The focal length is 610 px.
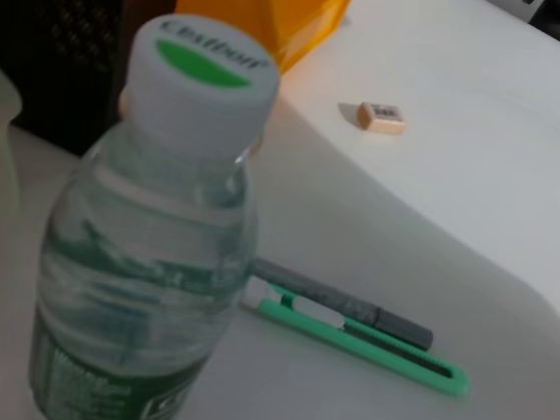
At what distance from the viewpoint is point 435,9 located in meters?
0.648

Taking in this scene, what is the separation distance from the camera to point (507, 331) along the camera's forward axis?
364mm

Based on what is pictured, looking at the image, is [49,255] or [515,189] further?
[515,189]

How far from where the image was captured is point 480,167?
1.555 feet

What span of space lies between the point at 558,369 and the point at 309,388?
0.162m

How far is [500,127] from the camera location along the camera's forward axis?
0.526m

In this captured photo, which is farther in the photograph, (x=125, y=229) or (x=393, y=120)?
(x=393, y=120)

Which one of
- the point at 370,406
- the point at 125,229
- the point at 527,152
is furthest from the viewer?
the point at 527,152

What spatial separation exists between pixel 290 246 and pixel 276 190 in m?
0.044

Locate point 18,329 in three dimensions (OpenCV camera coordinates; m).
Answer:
(-0.111, 0.050, 0.262)

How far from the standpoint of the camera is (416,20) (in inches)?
24.20

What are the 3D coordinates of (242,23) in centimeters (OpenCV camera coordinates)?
(-2.3, -11.5, 37.6)

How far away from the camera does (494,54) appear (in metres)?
0.622

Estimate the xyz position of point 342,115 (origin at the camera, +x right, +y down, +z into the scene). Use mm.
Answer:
(47, -71, 457)

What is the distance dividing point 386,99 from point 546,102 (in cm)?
19.5

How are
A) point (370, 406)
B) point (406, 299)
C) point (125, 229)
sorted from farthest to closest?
point (406, 299) → point (370, 406) → point (125, 229)

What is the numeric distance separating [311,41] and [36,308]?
0.308m

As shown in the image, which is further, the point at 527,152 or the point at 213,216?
the point at 527,152

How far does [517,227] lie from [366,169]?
0.117 m

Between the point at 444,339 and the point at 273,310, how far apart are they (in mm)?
106

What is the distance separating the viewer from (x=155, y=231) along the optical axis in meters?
0.145

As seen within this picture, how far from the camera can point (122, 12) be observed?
0.269 m

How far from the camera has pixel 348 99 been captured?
1.553 ft
